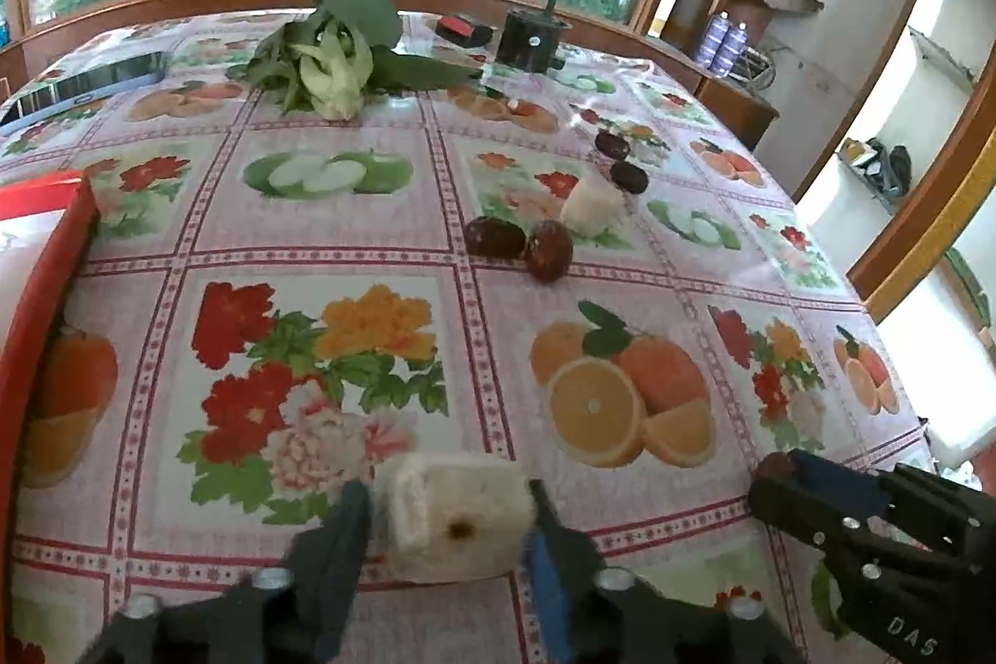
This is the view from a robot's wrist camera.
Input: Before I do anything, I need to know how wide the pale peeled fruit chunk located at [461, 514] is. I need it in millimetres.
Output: The pale peeled fruit chunk located at [461, 514]: about 37 mm.
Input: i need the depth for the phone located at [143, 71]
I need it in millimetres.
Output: Roughly 250 mm from the viewpoint.
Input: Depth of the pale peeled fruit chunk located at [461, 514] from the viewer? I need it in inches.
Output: Maybe 4.0 in.
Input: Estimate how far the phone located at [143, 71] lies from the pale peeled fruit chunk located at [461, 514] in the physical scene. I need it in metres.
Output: Estimated: 0.411 m.
